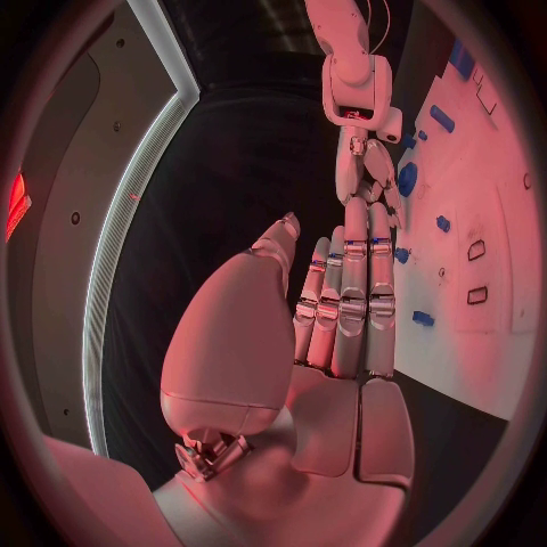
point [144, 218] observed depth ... 849 mm
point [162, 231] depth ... 779 mm
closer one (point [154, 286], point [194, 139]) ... point [154, 286]
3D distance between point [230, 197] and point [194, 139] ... 645 mm
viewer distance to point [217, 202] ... 724 mm
